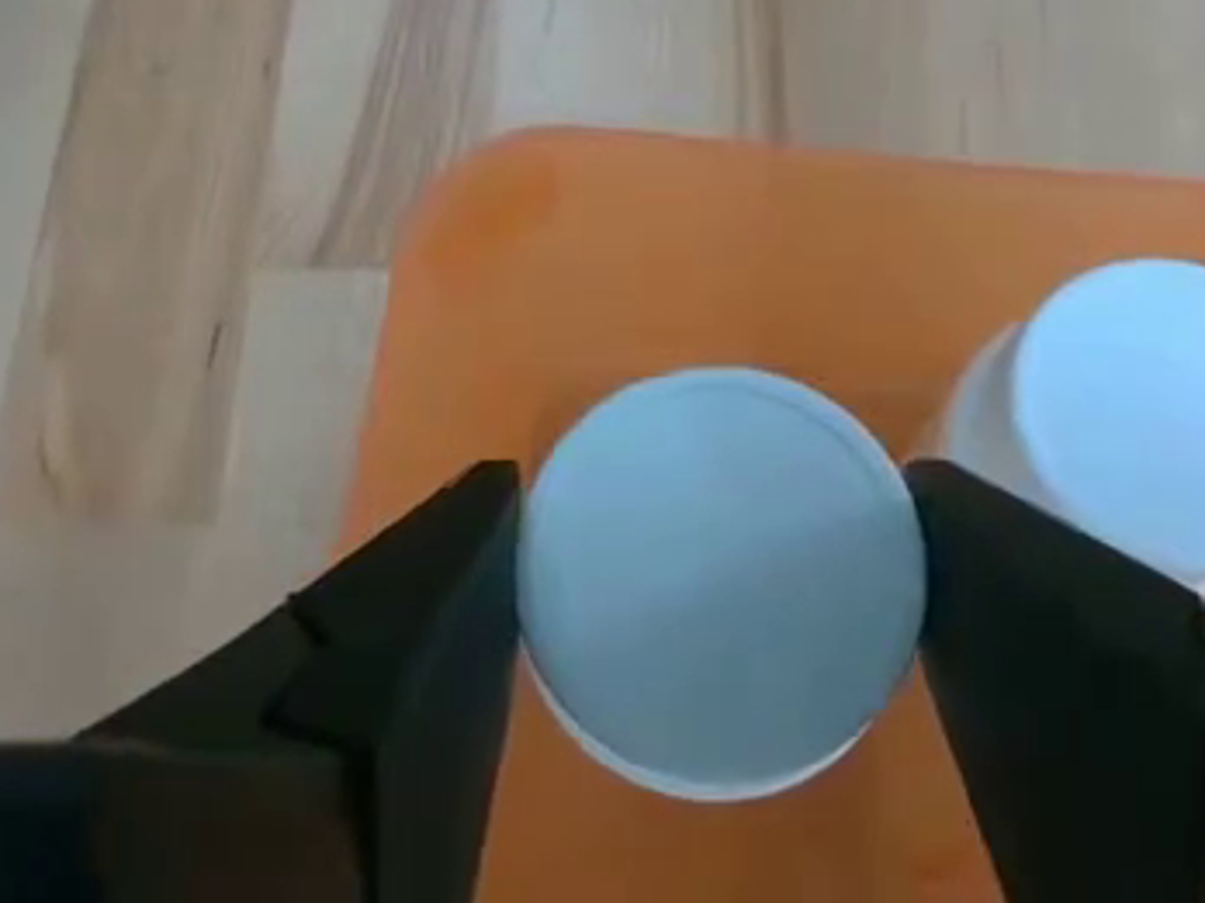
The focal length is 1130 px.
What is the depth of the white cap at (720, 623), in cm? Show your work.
Actual span ≈ 3.6 cm
Endpoints: (720, 371), (720, 797)
Span in pixels = 797 - 371 = 426 px
Distance from the camera = focal length × actual span / span in pixels = 1130 × 3.6 / 426 = 9.5 cm
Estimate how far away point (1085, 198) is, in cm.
20.9
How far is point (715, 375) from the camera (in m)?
0.104
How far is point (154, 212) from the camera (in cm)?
21.7
